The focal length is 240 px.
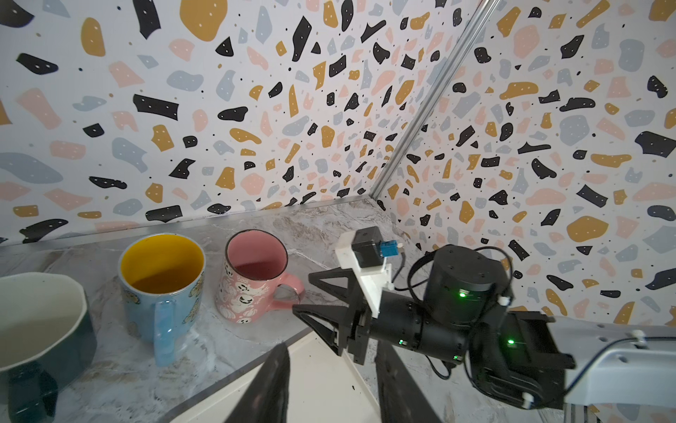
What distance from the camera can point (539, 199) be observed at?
1.990ft

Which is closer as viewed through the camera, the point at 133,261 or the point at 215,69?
the point at 133,261

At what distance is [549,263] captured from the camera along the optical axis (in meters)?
0.61

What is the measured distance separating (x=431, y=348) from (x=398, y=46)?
57.0cm

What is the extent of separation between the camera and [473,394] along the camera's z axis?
471 mm

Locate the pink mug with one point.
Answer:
(252, 278)

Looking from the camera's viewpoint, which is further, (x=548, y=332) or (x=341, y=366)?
(x=341, y=366)

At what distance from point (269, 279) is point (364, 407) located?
243 millimetres

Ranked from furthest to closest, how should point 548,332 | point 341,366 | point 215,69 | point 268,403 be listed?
point 341,366 → point 215,69 → point 548,332 → point 268,403

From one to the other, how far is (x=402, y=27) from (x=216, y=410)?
0.70 m

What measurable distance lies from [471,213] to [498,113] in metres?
0.26

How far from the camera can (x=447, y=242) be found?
77.2 centimetres

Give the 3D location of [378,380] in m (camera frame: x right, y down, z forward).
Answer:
(0.016, 0.054, 0.087)

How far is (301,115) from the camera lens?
19.55 inches

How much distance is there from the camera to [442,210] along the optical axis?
2.521ft

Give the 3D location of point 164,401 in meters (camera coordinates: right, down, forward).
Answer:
(-0.201, 0.199, 0.281)

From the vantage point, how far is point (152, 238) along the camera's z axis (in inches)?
11.44

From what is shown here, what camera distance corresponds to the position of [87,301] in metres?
0.22
